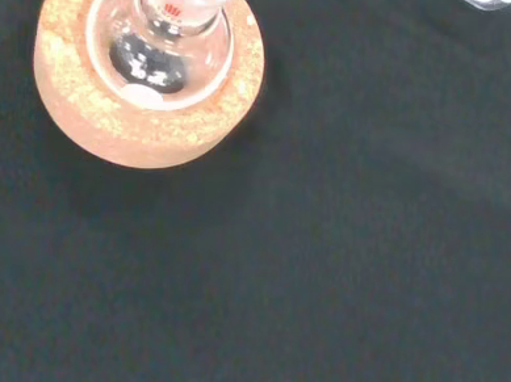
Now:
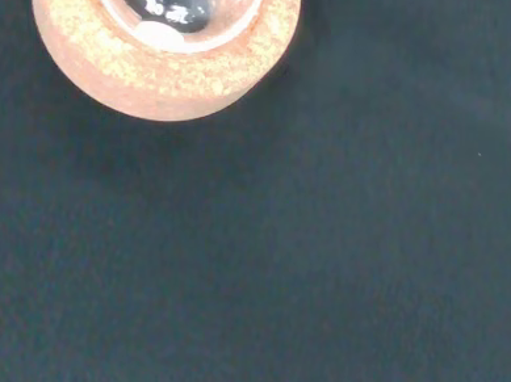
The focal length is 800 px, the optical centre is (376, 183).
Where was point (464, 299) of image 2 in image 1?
[409, 325]
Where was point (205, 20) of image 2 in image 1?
[181, 83]
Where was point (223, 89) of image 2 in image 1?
[197, 140]
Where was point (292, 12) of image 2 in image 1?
[256, 76]
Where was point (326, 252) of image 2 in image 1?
[286, 282]
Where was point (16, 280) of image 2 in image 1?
[15, 305]
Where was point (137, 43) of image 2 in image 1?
[124, 103]
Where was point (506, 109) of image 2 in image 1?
[446, 159]
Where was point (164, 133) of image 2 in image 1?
[145, 179]
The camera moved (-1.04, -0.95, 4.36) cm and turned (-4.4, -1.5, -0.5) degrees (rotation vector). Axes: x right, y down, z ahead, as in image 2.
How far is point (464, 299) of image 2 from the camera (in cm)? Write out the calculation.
Match in image 1: (409, 325)
Lens distortion: small
Without the rotation = (409, 325) rotated by (4.4, 1.5, 0.5) degrees = (429, 263)
Parallax in y = 263 − 299 = -36 px
Pixels from centre = 263 − 183 = 80 px
Depth = (focal length × move down − pixels from centre × move ahead) ÷ parallax = (800 × (-0.95) − 80 × 4.36) ÷ (-36) = (-760 − 348.8) ÷ (-36) = -1108.8 ÷ (-36) = 30.8 cm
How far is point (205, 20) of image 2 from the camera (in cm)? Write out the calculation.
Match in image 1: (181, 83)
Lens distortion: small
Without the rotation = (181, 83) rotated by (4.4, 1.5, 0.5) degrees = (202, 19)
Parallax in x = 202 − 205 = -3 px, too small to triangulate
Depth ≈ 23.5 cm
